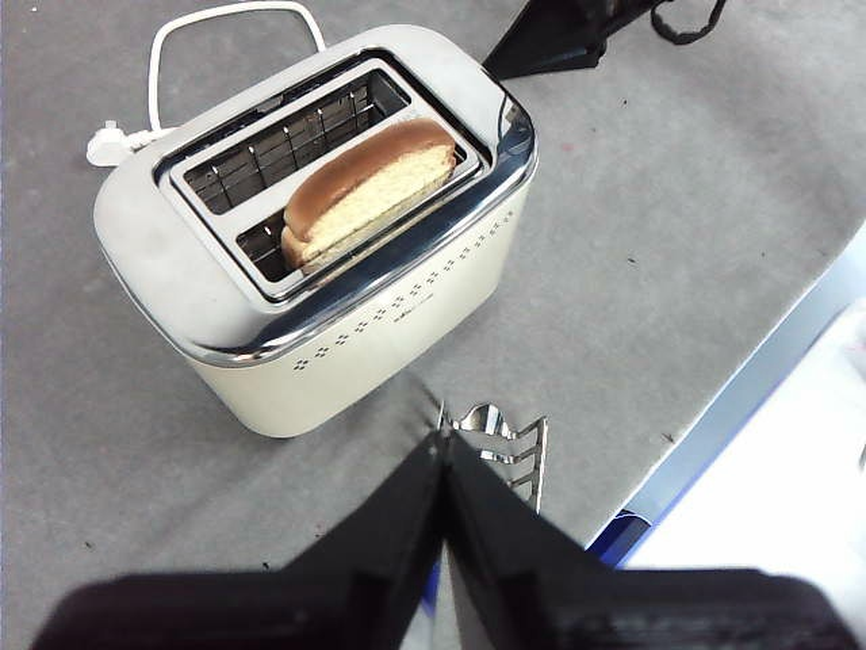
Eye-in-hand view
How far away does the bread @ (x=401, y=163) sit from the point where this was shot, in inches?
12.5 inches

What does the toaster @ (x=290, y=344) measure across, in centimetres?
24.9 centimetres

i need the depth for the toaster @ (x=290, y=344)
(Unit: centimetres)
31.5 centimetres

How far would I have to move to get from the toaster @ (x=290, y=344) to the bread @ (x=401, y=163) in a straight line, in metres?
0.110 metres

